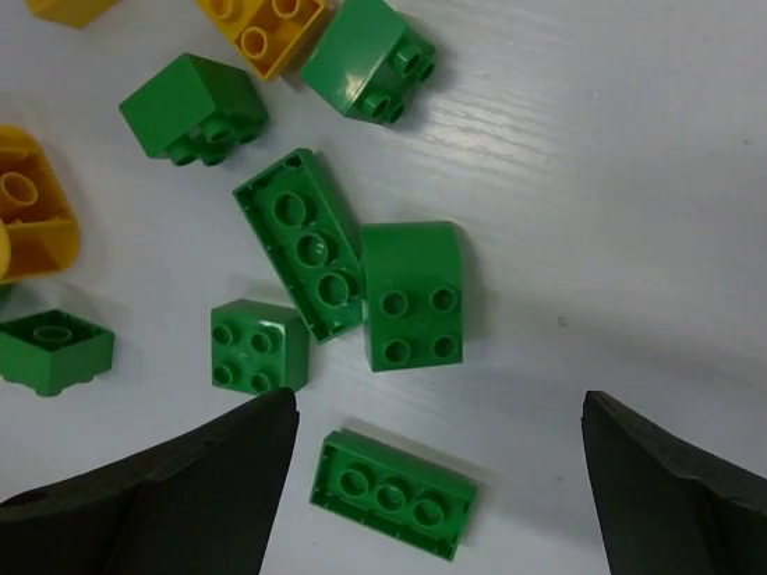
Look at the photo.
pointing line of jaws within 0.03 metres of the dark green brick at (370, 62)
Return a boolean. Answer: false
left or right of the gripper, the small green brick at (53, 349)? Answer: left
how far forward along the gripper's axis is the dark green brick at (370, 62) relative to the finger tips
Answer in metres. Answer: 0.077 metres
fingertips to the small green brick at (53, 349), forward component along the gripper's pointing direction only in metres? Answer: 0.052 metres
